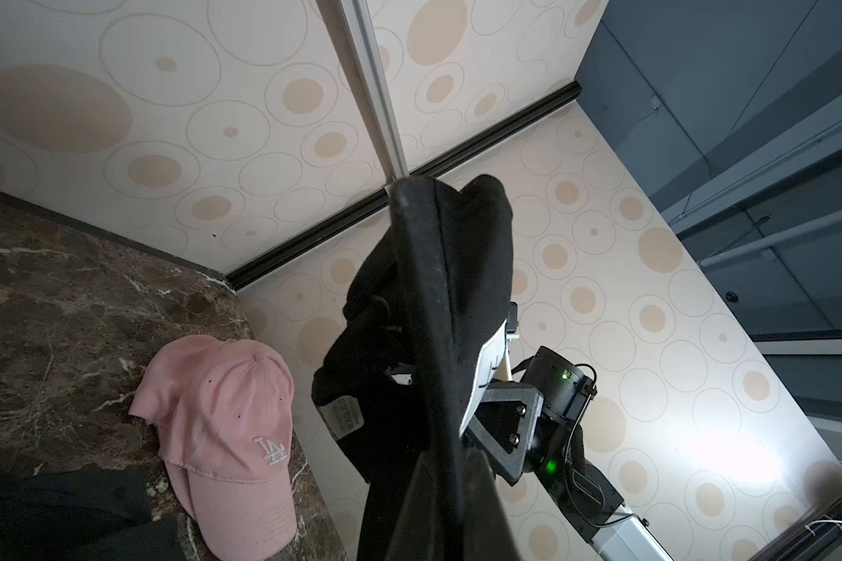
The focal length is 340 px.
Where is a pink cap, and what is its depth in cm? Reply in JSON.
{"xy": [215, 391], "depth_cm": 38.9}
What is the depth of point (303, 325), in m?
0.76
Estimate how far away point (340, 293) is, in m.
0.78
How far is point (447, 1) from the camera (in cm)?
48.0
